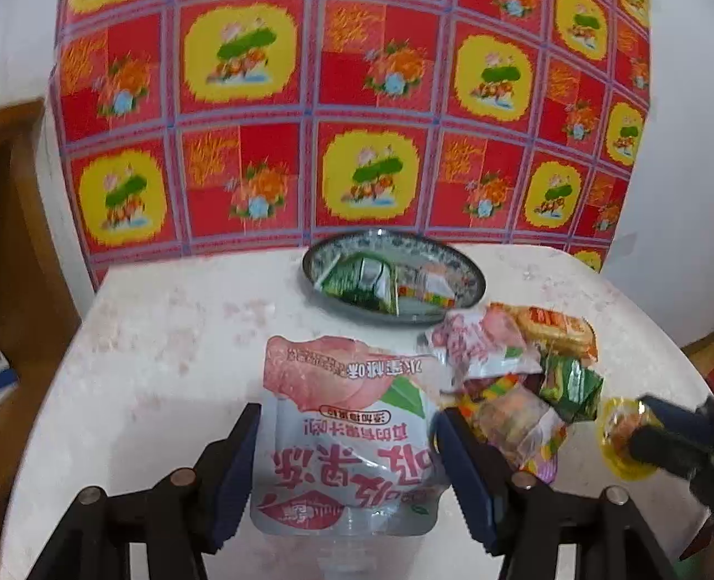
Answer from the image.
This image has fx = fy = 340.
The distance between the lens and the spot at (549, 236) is 49 cm.
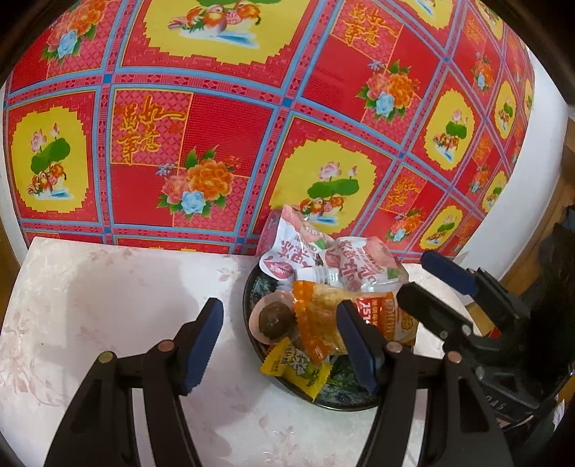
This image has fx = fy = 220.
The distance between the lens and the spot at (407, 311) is 11 cm.
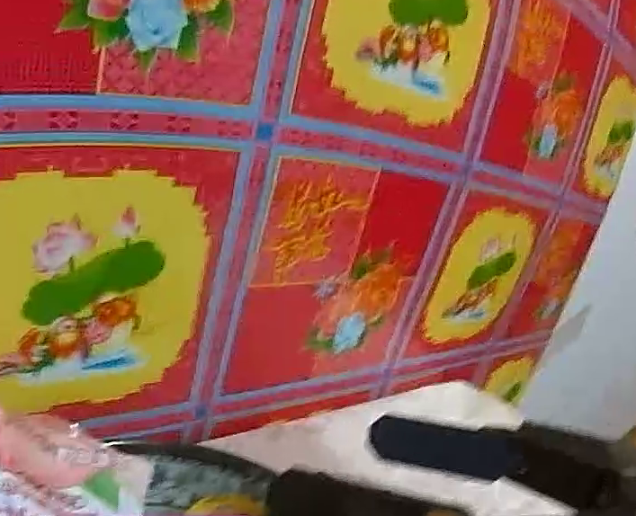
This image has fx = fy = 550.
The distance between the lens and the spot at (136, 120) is 19 cm.
